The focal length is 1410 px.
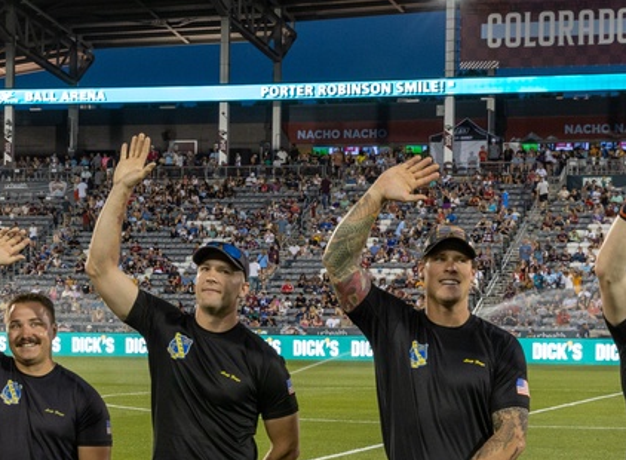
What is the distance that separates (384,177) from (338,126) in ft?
194

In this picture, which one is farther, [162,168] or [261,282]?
[162,168]

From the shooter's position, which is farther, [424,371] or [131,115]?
[131,115]

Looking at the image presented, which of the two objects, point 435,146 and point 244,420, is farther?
point 435,146

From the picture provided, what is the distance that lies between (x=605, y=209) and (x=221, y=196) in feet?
51.1

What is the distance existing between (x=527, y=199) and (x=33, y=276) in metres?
18.2

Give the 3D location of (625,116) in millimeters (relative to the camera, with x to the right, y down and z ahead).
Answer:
(13082, -4710, 60345)

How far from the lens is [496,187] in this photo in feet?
174

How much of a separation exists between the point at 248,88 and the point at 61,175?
897 centimetres

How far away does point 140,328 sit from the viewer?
6.66m

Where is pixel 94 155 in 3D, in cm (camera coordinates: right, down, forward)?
(-1020, -348, 6573)

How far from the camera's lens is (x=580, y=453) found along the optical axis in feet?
65.9

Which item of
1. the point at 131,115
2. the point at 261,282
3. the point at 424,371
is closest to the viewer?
the point at 424,371

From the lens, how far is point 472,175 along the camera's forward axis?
54.4 metres

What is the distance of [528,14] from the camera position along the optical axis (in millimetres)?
53978

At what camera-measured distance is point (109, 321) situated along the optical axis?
145 feet

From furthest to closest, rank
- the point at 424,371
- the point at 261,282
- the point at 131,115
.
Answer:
the point at 131,115, the point at 261,282, the point at 424,371

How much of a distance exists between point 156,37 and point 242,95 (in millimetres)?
11276

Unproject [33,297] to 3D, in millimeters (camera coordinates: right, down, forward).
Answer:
(-1344, 322, 6715)

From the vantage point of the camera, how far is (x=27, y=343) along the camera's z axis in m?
6.67

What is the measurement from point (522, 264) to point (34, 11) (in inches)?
1092

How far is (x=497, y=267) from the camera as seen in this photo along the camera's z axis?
1868 inches

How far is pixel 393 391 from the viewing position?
6299 millimetres
